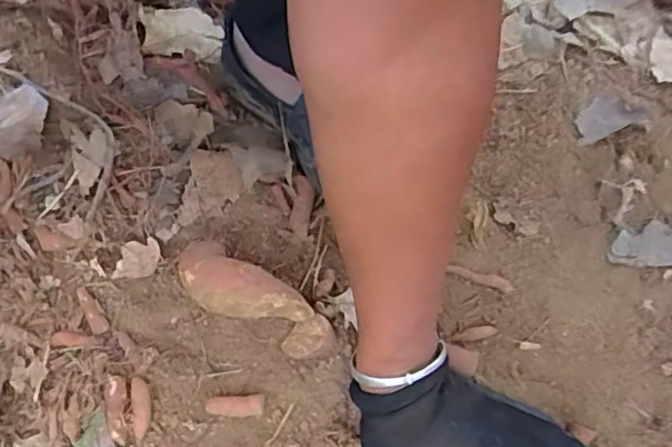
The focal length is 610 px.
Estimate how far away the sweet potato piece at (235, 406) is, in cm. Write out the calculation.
Edge pixels: (205, 408), (264, 405)
True size ≈ 4.1 cm
Size in the image = √((264 - 205)² + (408 - 405)²) = 59 px
Distance from the camera = focal length · true size / size in the image = 610 · 4.1 / 59 = 42.4 cm
